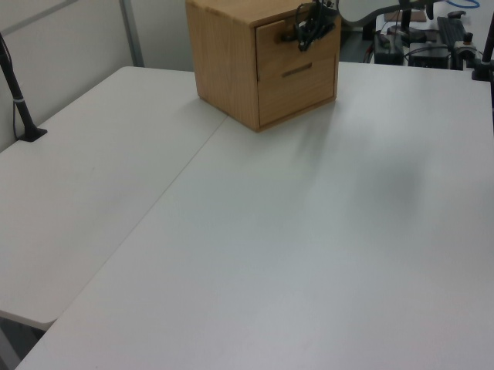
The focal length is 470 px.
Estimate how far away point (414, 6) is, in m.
0.968
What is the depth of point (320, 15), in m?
1.200
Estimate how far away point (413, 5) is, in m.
0.967
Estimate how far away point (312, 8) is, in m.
1.212
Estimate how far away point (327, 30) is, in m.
1.299
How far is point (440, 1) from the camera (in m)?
0.940
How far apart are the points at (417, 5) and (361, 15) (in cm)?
11.7
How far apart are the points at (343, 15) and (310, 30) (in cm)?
22.0
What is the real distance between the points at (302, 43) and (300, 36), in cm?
4.6
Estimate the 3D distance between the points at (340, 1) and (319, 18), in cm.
17.2
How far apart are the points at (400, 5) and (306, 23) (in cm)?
30.8
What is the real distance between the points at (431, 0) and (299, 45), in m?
0.442
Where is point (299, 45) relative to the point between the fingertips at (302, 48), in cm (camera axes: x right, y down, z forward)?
-0.9, 0.0, -2.2
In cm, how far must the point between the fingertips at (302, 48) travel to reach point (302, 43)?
3.4
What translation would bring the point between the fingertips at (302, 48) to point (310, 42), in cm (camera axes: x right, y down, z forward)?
2.0, -0.9, -2.9
